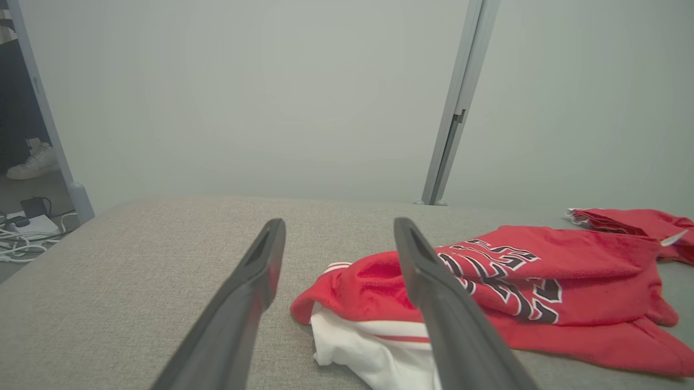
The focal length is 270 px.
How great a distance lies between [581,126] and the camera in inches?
29.41

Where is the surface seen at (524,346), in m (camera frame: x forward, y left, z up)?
(0.226, -0.153, -0.131)

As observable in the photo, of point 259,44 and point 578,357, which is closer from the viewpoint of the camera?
point 578,357

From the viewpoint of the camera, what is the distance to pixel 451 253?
24.1 centimetres

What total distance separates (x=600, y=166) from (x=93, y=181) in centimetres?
144.6

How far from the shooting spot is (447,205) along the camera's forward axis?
834mm

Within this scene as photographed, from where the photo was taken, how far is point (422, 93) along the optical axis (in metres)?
0.684

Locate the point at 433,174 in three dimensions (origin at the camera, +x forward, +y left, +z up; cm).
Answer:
(78.3, -24.4, 5.6)

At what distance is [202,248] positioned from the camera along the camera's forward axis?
315 millimetres

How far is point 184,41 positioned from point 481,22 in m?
0.666

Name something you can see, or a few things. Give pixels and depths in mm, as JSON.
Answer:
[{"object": "jersey", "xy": [548, 284], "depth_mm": 263}]

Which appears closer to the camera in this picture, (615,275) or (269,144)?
(615,275)

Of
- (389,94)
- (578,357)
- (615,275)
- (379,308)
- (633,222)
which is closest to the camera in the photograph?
(379,308)

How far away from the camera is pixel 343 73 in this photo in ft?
2.137

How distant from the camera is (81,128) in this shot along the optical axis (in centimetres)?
65.9

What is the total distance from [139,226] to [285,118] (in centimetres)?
42.0

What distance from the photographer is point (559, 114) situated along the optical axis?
2.397 ft

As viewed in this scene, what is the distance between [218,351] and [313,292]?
0.152 metres
